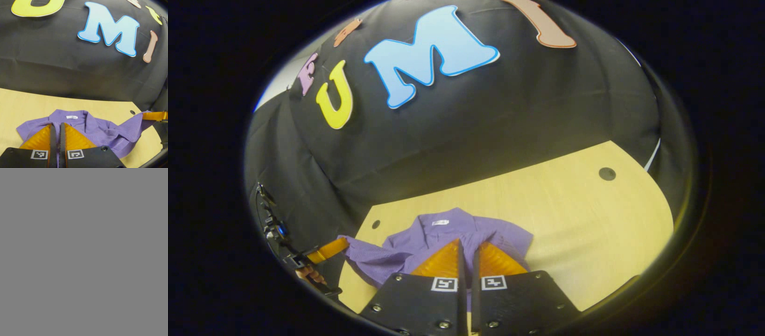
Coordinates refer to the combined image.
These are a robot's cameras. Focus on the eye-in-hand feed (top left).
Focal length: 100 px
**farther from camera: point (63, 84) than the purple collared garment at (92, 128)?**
yes

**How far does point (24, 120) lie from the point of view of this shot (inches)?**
11.6 in

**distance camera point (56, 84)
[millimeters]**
516 mm

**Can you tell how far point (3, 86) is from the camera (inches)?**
17.0 in

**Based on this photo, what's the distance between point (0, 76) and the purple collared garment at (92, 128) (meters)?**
0.616 m

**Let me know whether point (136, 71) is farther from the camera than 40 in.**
no

